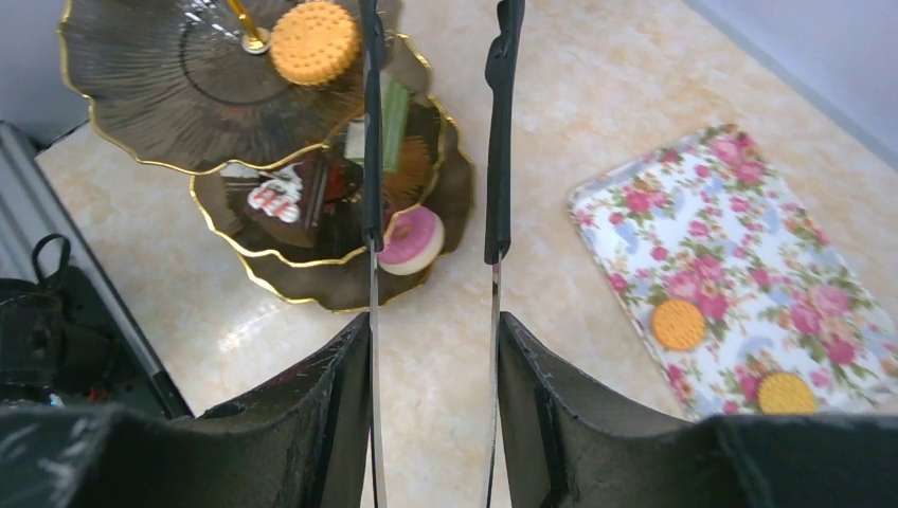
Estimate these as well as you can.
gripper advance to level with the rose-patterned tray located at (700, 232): 23 cm
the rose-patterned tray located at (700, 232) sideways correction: right 26 cm
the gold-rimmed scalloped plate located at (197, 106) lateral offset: left 13 cm
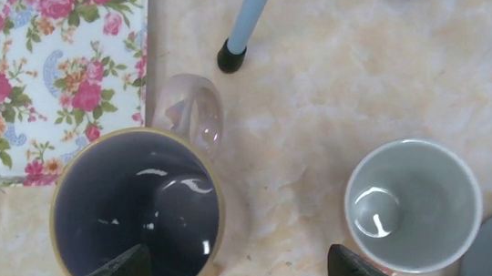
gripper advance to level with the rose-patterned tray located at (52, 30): 23 cm
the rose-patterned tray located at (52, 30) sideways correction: left 16 cm
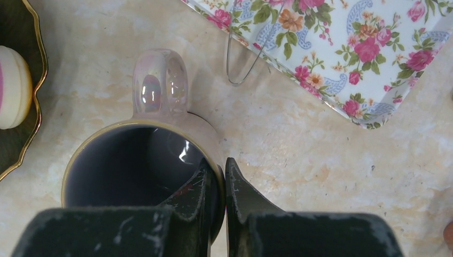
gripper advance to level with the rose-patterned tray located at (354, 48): 14 cm
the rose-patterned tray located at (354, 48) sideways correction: right 14 cm
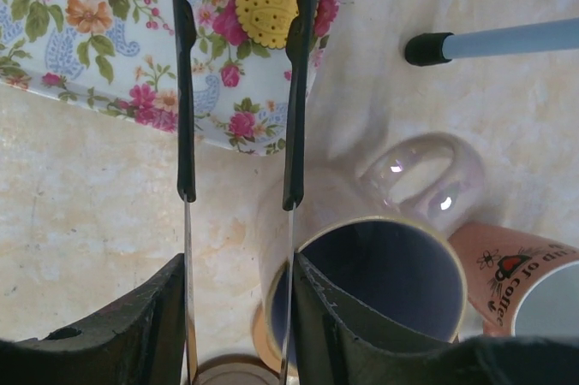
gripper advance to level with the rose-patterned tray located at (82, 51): 13 cm
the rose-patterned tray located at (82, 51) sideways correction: left 10 cm
